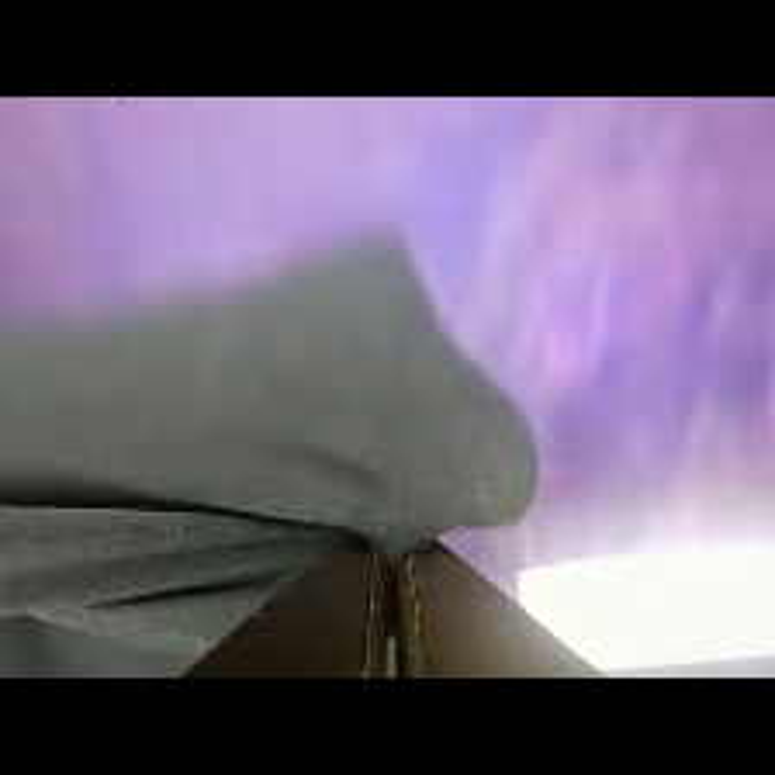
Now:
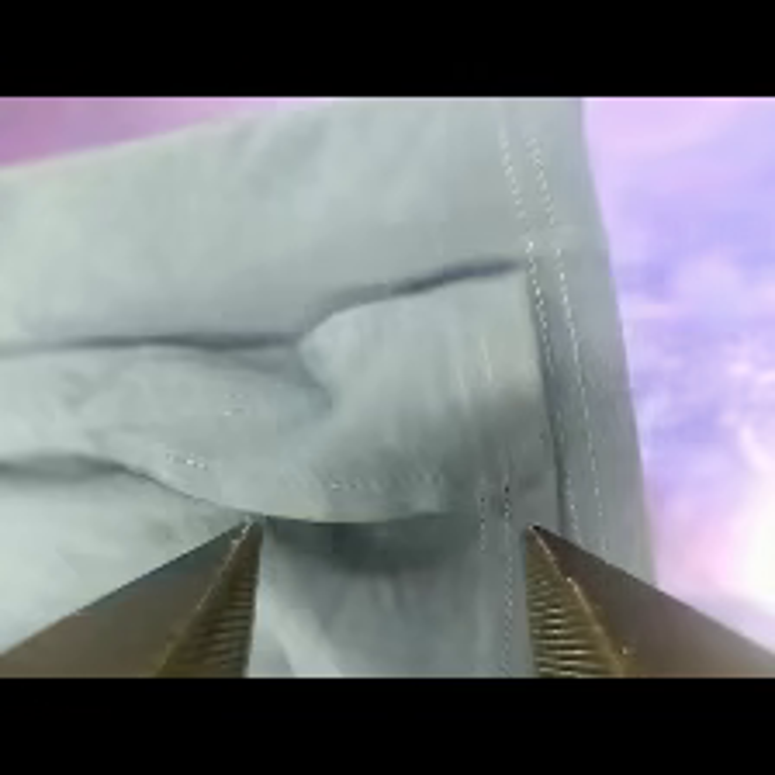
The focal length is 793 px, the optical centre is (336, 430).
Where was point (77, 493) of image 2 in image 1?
out of view
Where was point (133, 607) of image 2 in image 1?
on the gripper
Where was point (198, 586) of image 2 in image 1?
on the gripper
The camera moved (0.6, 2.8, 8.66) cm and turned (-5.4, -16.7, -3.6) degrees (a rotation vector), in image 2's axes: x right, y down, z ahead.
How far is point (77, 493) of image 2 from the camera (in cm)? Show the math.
In image 1: out of view, so can't triangulate
Depth ≈ 22.6 cm
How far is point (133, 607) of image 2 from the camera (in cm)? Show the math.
In image 1: it moves with the camera, so can't triangulate
Depth ≈ 12.2 cm
